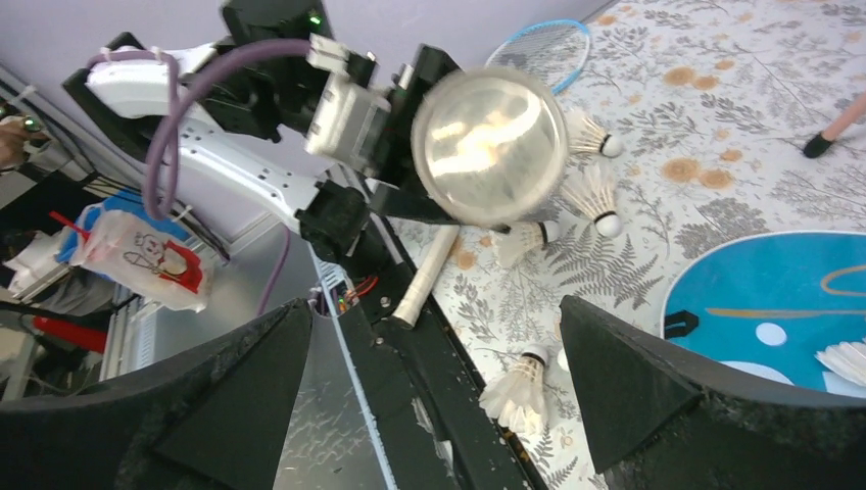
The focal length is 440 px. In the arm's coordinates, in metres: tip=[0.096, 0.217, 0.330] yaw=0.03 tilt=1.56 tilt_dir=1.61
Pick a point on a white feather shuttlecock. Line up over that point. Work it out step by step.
White feather shuttlecock: at (587, 189)
Where the gripper would land: (599, 487)
Error right in the picture ≈ 0.060 m, after correcting for the viewing angle (in raw pixels, the point is left of the landing spot)
Error up in the picture ≈ 0.299 m
Picture right, in the arm's axes = (cos(yaw), sin(yaw)) = (cos(0.03), sin(0.03)) = (1.000, 0.030)
Picture up, in the arm's axes = (-sin(yaw), cos(yaw)) = (-0.030, 1.000)
Move = error right × picture right + error up × picture up = 0.060 × (1.000, 0.030) + 0.299 × (-0.030, 1.000) = (0.051, 0.301) m
Goal = tip + move = (0.096, 0.217) + (0.051, 0.301) = (0.147, 0.518) m
Length of the move = √(0.051² + 0.301²) = 0.305 m
Lined up before the move (within 0.02 m)? 0.305 ≥ 0.02, so no
